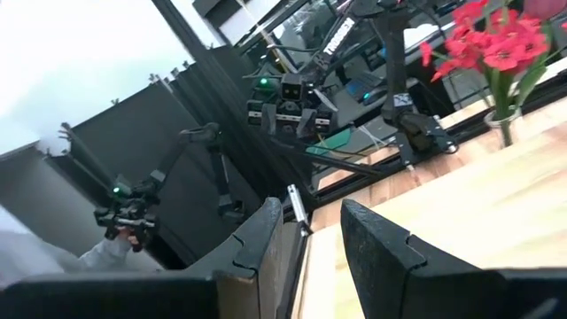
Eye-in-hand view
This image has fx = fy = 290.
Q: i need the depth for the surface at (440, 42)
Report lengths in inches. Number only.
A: 40.6
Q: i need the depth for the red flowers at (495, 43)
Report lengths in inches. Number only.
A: 13.4
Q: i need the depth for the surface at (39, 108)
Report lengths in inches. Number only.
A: 90.2
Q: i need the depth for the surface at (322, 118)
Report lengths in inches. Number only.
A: 24.2
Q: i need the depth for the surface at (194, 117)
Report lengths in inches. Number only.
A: 105.4
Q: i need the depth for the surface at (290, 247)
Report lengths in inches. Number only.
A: 30.7
